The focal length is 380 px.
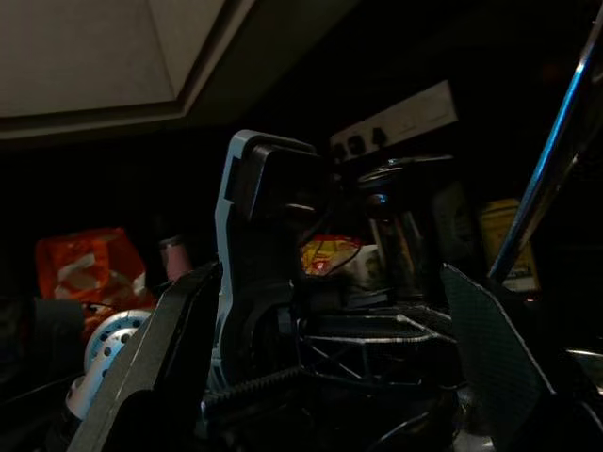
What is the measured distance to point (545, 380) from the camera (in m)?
0.066

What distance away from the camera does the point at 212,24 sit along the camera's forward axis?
640 millimetres

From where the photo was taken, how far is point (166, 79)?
2.947 ft

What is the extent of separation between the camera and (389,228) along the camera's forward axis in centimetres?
57.8

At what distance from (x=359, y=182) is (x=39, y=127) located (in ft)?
2.185

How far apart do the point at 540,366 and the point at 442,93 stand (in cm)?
66.3

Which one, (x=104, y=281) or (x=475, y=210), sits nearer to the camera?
(x=475, y=210)

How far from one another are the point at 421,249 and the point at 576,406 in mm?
525

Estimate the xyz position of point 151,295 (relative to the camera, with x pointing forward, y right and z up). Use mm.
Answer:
(932, -365, -184)

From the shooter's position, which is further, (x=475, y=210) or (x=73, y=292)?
(x=73, y=292)

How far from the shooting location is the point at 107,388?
0.065m

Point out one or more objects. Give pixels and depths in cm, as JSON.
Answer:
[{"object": "orange packet", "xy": [81, 268], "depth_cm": 84.9}]

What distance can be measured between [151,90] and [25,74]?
234 millimetres

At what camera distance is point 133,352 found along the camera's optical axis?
0.070 metres

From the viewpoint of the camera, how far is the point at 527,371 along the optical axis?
0.229ft

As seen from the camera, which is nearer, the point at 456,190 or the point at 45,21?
the point at 456,190

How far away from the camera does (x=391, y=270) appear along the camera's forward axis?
605 millimetres

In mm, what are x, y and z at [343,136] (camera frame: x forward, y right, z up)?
(854, 96, 188)
